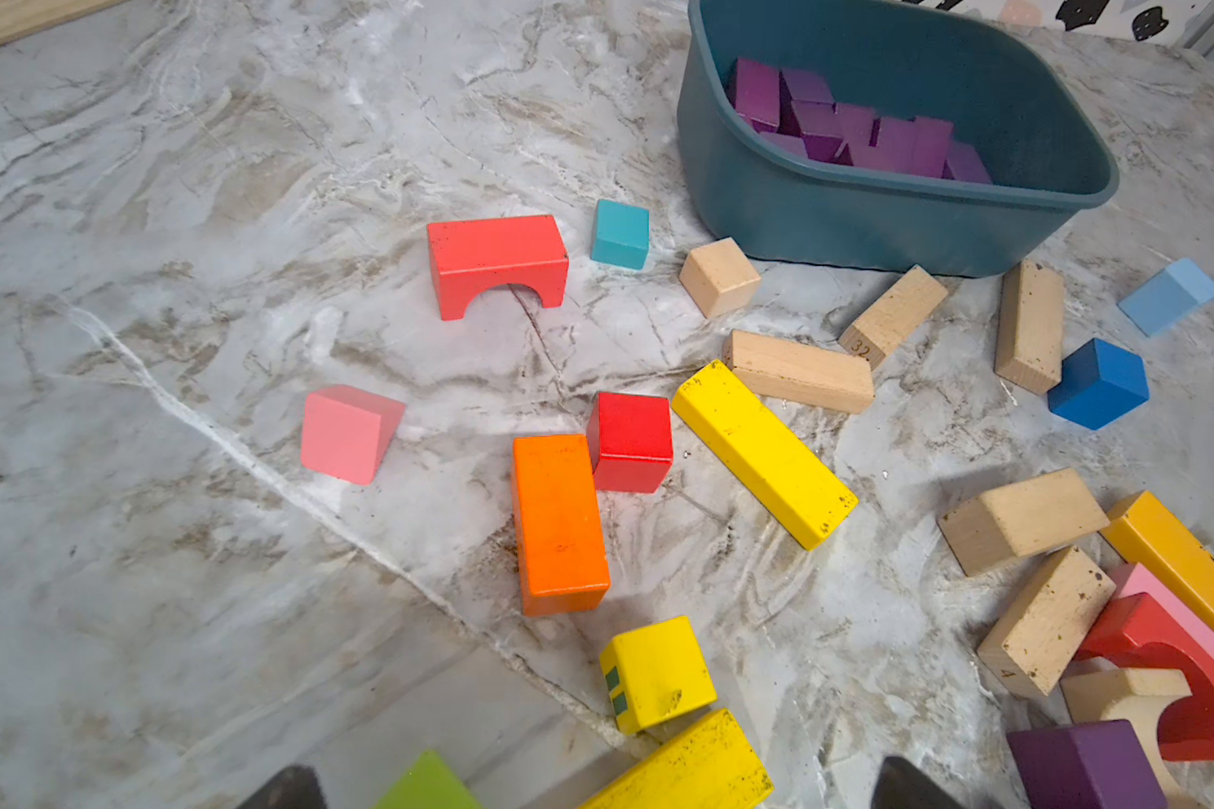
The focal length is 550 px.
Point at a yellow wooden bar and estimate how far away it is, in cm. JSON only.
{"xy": [1143, 532], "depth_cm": 26.5}
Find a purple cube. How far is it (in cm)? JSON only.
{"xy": [1083, 767], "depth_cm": 19.6}
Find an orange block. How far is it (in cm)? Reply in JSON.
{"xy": [562, 550], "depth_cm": 18.7}
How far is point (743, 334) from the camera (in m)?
0.265
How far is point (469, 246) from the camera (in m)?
0.232
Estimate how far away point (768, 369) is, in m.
0.259
